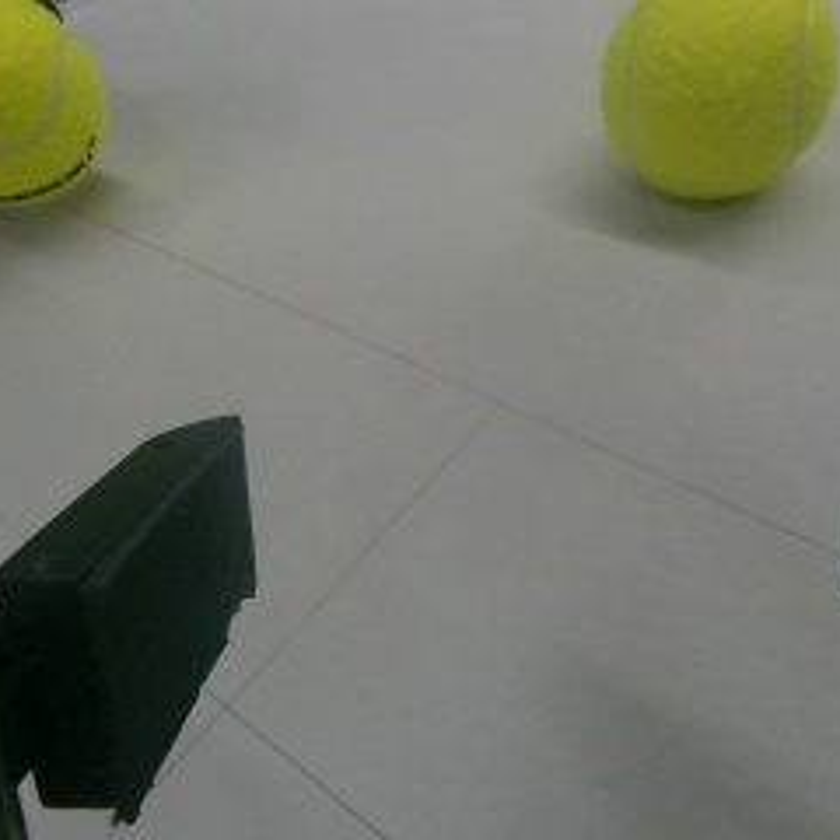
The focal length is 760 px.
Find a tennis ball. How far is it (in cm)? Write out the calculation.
Position in the image: (722, 64)
Edge pixels: (603, 99), (831, 99)
Size in pixels = 831 - 603 = 228 px
Actual size ≈ 6.1 cm
Distance = focal length * actual size / size in pixels = 760 * 6.1 / 228 = 20.3 cm
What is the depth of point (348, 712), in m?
0.142
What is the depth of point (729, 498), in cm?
16.7
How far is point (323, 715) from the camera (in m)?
0.142
